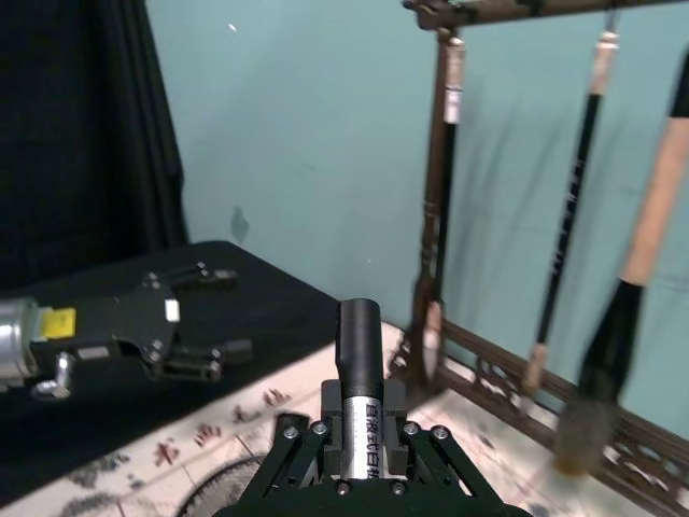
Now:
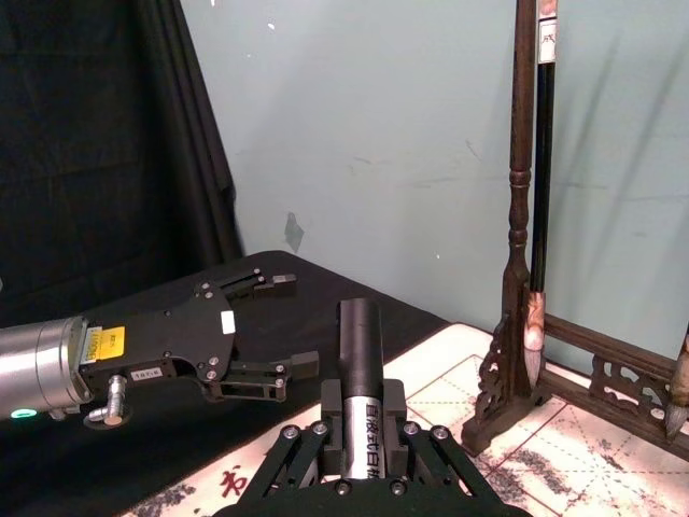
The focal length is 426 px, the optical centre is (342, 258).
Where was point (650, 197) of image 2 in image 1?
[534, 230]
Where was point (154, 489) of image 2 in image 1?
[90, 457]
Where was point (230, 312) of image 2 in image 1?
[175, 302]
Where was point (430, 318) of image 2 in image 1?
hidden
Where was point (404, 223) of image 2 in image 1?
[341, 228]
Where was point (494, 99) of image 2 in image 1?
[423, 131]
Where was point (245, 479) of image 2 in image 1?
[178, 451]
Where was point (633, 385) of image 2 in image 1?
[501, 380]
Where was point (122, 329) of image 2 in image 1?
[72, 311]
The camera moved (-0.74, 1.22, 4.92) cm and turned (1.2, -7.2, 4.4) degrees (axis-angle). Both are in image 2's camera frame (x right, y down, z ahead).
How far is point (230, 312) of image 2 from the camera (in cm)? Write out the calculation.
In image 1: (175, 302)
Lens distortion: small
With the camera's turn undone = (175, 302) rotated by (-1.2, 7.2, -4.4) degrees = (238, 319)
Shift in x = 238 - 230 = 8 px, too small to triangulate
Depth by eye: about 29.3 cm
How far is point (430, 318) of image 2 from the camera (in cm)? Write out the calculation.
In image 1: hidden, so can't triangulate
Depth by eye: about 50.5 cm
